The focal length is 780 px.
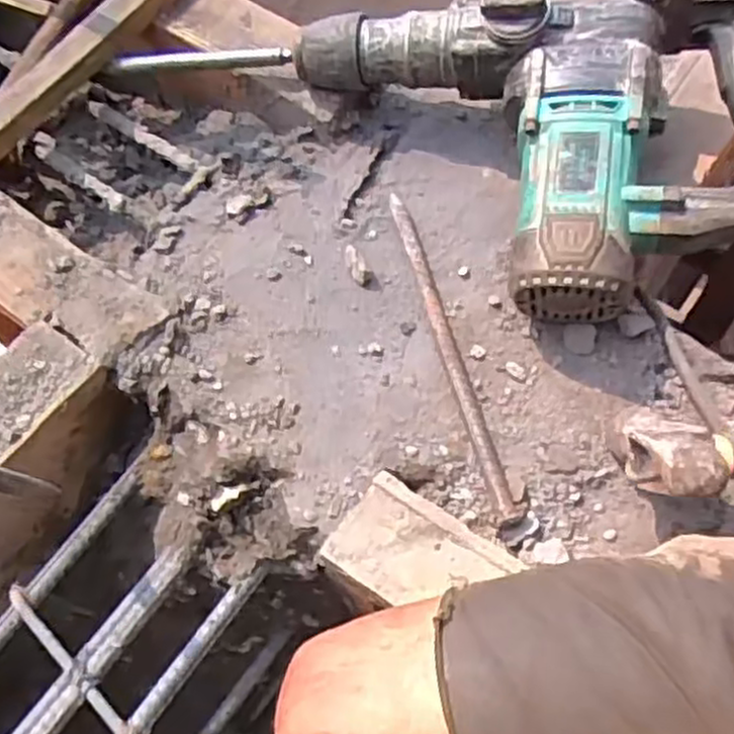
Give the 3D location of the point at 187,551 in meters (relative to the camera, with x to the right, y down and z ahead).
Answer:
(-0.123, 0.127, 0.533)

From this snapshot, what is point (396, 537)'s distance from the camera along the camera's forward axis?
49.1 cm

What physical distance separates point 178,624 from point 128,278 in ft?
0.938

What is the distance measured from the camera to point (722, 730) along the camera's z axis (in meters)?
0.343

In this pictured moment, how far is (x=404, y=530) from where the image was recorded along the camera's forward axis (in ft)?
1.616

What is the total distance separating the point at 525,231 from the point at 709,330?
57.1 cm

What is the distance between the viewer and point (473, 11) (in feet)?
1.831

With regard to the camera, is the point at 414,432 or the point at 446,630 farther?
the point at 414,432

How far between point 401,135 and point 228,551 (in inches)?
14.11

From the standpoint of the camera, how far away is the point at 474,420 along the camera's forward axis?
524 millimetres

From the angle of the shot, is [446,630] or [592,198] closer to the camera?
[446,630]

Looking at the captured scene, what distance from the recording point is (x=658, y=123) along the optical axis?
1.757 ft

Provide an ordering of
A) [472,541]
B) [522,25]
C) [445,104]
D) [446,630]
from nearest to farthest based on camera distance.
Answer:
[446,630]
[472,541]
[522,25]
[445,104]

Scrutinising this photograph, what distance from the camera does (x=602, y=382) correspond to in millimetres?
548

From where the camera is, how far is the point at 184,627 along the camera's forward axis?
64.3cm

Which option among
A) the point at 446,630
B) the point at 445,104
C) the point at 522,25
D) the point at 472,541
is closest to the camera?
the point at 446,630

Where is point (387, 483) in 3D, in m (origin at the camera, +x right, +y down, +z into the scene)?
(0.014, 0.076, 0.507)

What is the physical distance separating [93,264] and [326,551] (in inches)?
11.10

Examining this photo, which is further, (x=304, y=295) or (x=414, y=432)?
(x=304, y=295)

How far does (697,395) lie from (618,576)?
198 millimetres

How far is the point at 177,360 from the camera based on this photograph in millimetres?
561

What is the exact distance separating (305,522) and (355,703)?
139 mm

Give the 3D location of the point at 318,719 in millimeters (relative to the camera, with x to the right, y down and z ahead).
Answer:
(-24, 179, 392)
